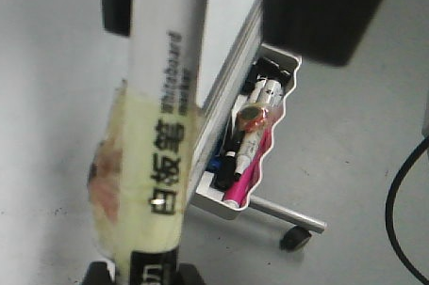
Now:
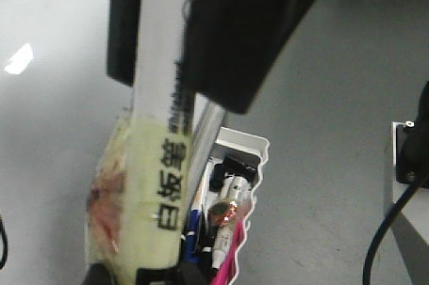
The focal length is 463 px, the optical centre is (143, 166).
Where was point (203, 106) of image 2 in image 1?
[252, 0]
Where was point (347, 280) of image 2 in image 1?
[351, 192]
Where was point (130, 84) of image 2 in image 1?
moved
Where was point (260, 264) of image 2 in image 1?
[268, 171]
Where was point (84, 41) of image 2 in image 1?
out of view
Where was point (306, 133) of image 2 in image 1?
hidden
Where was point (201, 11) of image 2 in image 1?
moved
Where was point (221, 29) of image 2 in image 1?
moved
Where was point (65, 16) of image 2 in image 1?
out of view
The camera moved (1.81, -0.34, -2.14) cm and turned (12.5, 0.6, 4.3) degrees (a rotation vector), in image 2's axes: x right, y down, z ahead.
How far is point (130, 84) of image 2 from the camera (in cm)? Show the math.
In image 1: it moved, so can't triangulate
Estimated depth ≈ 11.7 cm
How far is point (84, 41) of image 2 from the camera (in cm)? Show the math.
In image 1: out of view, so can't triangulate
Estimated depth ≈ 26.2 cm
